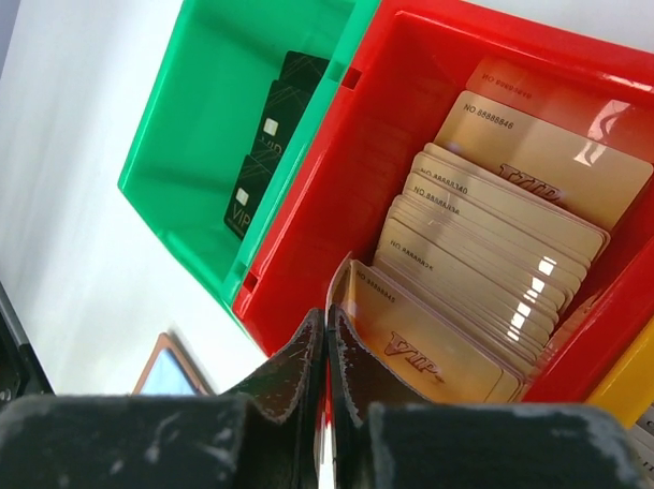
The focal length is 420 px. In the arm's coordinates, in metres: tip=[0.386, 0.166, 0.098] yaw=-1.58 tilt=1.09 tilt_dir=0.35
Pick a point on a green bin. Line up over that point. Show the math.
Green bin: pixel (229, 45)
Spot straight below the gripper: (398, 315)
Gap right in the picture ≈ -0.085 m
Gap up in the picture ≈ 0.148 m
Picture right, in the arm's axes = (cos(yaw), sin(yaw)) = (cos(-1.58), sin(-1.58)) = (-0.009, -1.000)
Picture up, in the arm's axes = (-sin(yaw), cos(yaw)) = (1.000, -0.009)
Move = gap right · picture right + gap up · picture up = -0.085 · (-0.009, -1.000) + 0.148 · (1.000, -0.009) = (0.149, 0.084) m
Target = tip + move = (0.386, 0.166) + (0.149, 0.084) = (0.535, 0.250) m
Distance to move = √(0.149² + 0.084²) = 0.171 m
Lined up to begin with (within 0.02 m)? 0.171 ≥ 0.02, so no
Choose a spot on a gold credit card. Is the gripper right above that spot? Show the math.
Gold credit card: pixel (592, 179)
Spot straight below the gripper: (398, 315)
Gap right in the picture ≈ 0.082 m
Gap up in the picture ≈ 0.054 m
Picture right, in the arm's axes = (cos(yaw), sin(yaw)) = (cos(-1.58), sin(-1.58)) = (-0.009, -1.000)
Picture up, in the arm's axes = (-sin(yaw), cos(yaw)) = (1.000, -0.009)
Move = gap right · picture right + gap up · picture up = 0.082 · (-0.009, -1.000) + 0.054 · (1.000, -0.009) = (0.053, -0.082) m
Target = tip + move = (0.386, 0.166) + (0.053, -0.082) = (0.439, 0.084) m
Distance to move = √(0.053² + (-0.082)²) = 0.098 m
Lined up (within 0.02 m)? 0.098 ≥ 0.02, so no
